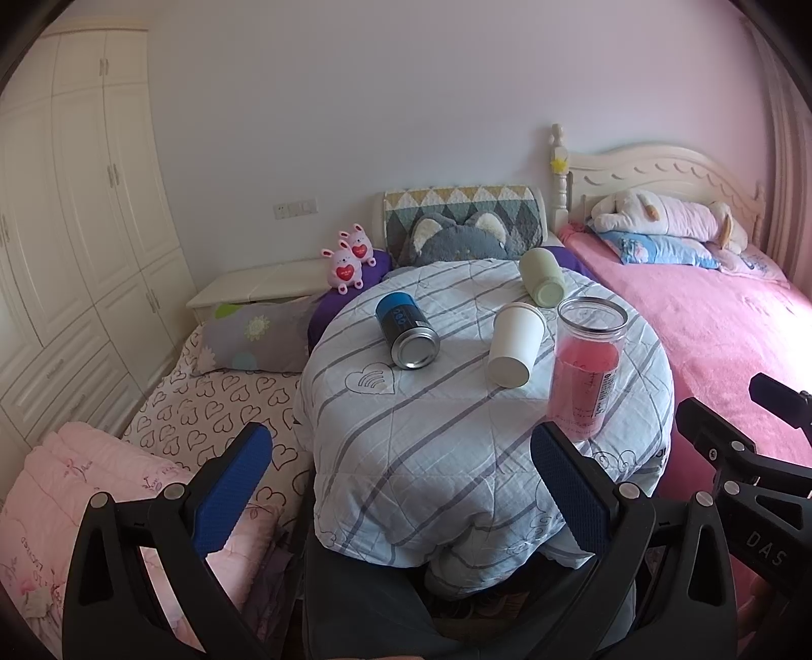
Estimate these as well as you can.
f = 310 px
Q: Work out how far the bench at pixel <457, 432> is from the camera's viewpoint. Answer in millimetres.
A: 309
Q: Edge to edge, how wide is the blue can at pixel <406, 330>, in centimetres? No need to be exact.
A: 6
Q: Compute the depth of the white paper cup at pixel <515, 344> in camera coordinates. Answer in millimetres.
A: 337
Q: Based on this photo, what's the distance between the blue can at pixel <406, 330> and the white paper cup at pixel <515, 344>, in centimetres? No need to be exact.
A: 13
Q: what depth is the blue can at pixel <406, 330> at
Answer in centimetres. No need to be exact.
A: 38
